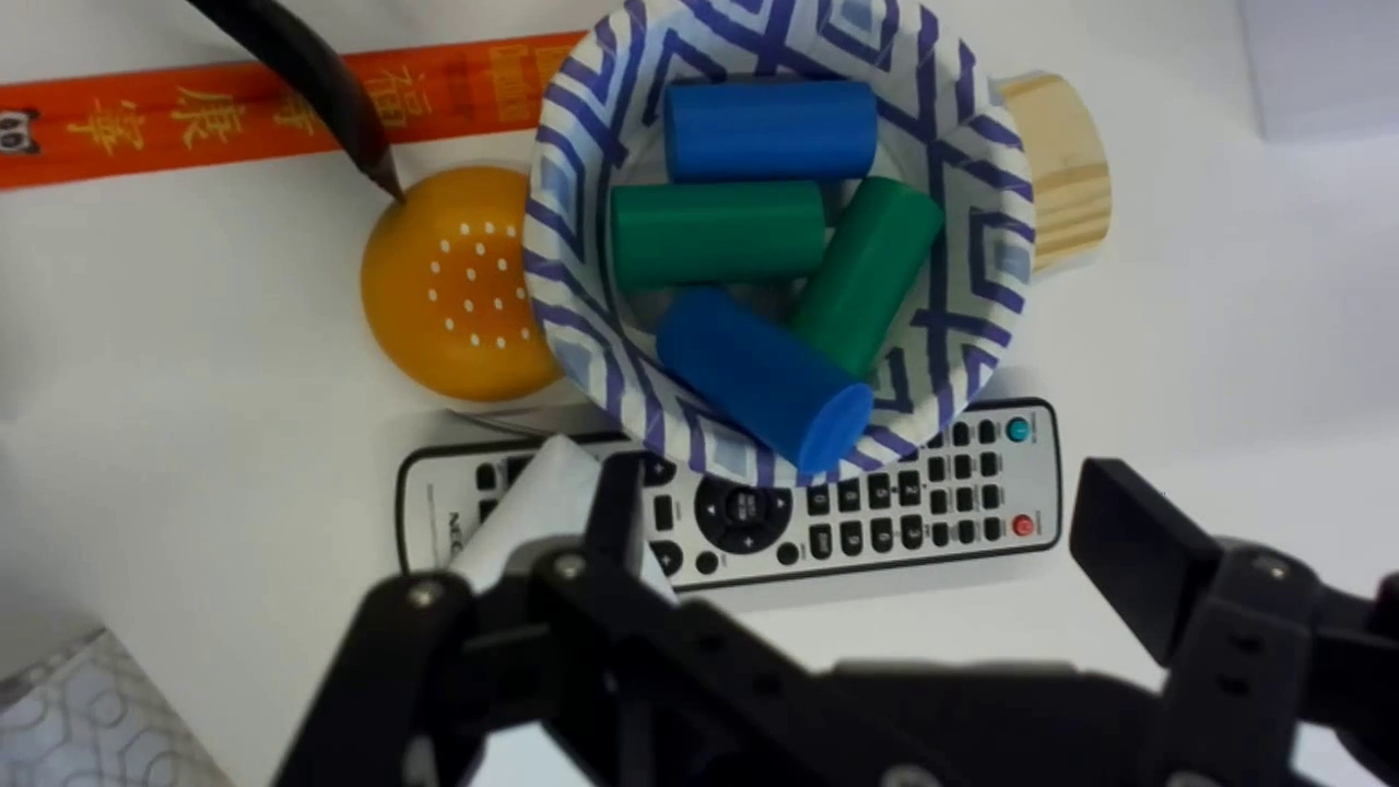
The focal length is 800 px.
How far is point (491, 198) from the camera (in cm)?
23.0
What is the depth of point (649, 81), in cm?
22.3
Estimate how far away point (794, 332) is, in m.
0.228
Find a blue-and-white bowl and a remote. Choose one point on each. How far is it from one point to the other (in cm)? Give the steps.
Blue-and-white bowl: at (662, 42), depth: about 21.7 cm
Remote: at (959, 504), depth: about 26.3 cm
Difference in the image plane: about 16.2 cm
Depth difference = 26.3 - 21.7 = 4.6 cm
Total distance = sqrt(difference in the image plane^2 + depth difference^2) = sqrt(16.2^2 + 4.6^2) = 16.8 cm
